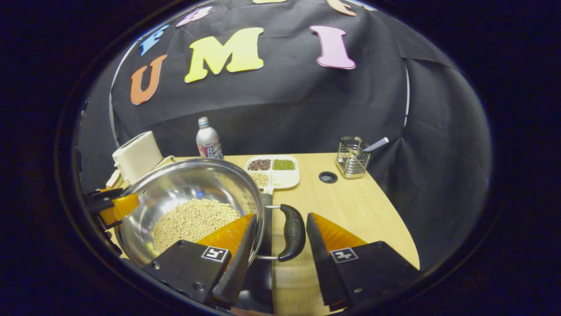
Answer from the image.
Is the point at (303, 262) further away from the camera than the point at (295, 116)? Reply YES or NO.
NO
dist the point at (324, 155) to the point at (238, 215) in meters? Round it.
0.39
please estimate depth for the point at (238, 215)
Give it in meters. Round it.
0.19
In three-dimensional space, how far apart are the point at (311, 178) and the point at (303, 262) in meters? Round it.
0.25
Is the point at (314, 245) farther from the camera than the point at (311, 178), or is it the other way around?
point at (311, 178)
How much distance lies between the point at (314, 245) and the point at (295, 116), point to point in meters? Round it.
0.56
please estimate depth for the point at (326, 100)
Give it in meters. Round it.
0.51
Give me the depth of the point at (324, 155). Give it in meters. Round it.
0.49
